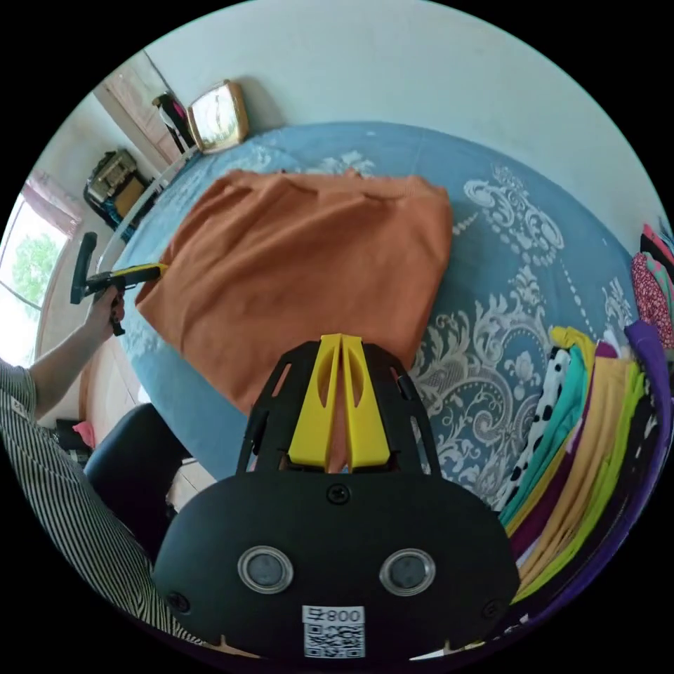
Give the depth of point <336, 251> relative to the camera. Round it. about 20 cm
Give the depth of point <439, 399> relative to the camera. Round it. about 16 cm
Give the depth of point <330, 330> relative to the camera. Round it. about 18 cm
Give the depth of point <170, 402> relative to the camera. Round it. about 21 cm
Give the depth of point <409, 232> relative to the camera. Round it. about 19 cm
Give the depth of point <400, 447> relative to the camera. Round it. about 6 cm
